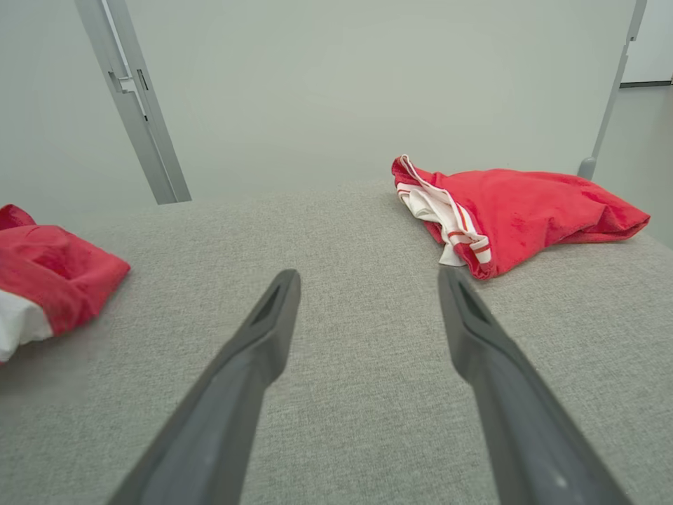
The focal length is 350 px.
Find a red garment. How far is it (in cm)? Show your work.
Position in the image: (498, 212)
Edge pixels: (414, 214), (626, 238)
Span in the image = sqrt((626 - 414)^2 + (238 - 214)^2) = 213 px
True span: about 19.8 cm
Distance = focal length * true span / span in the image = 350 * 19.8 / 213 = 32.5 cm
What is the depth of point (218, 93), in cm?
64.6
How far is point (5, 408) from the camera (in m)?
0.199
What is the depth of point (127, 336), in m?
0.240
